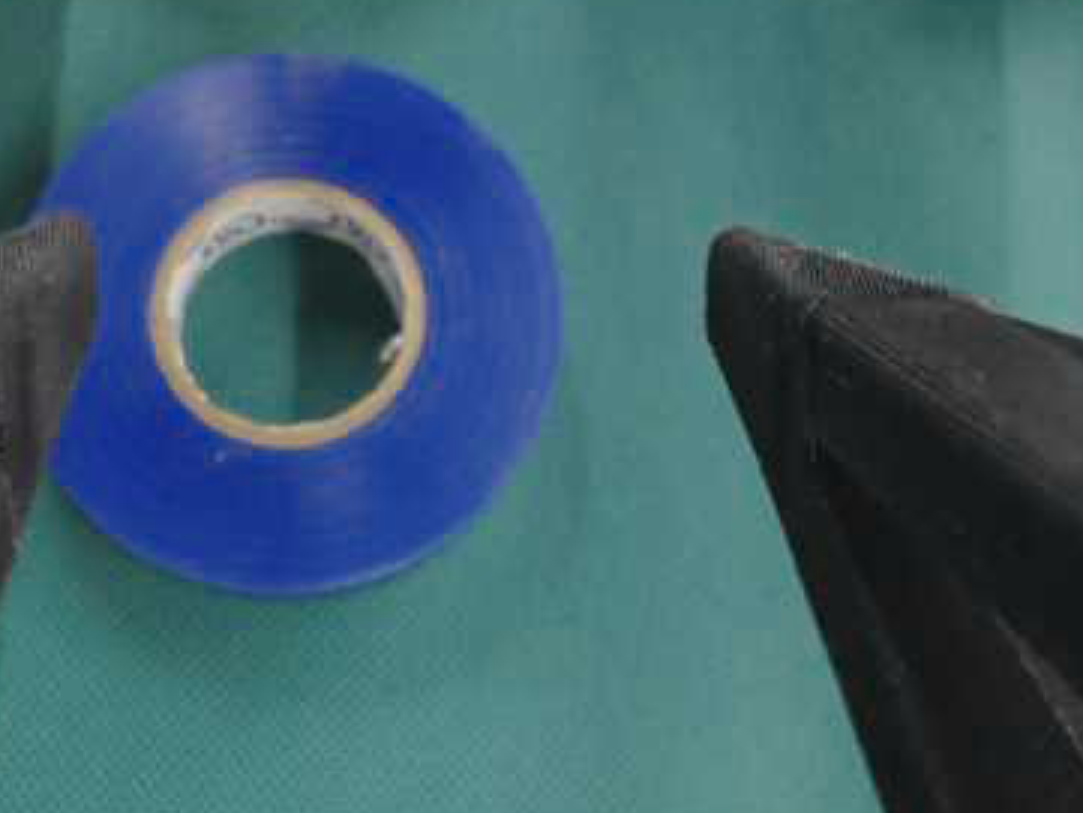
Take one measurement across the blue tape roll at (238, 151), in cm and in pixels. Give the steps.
True size ≈ 7.3 cm
Opposite edges: (291, 59), (315, 589)
Size in pixels = sqrt((315 - 291)^2 + (589 - 59)^2) = 531 px
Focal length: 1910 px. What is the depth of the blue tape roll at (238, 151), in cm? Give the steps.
Depth = focal length * true size / size in pixels = 1910 * 7.3 / 531 = 26.3 cm
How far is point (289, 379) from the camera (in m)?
0.271
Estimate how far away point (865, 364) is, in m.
0.116
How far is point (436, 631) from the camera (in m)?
0.262
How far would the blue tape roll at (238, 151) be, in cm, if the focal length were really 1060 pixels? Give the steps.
Depth = focal length * true size / size in pixels = 1060 * 7.3 / 531 = 14.6 cm
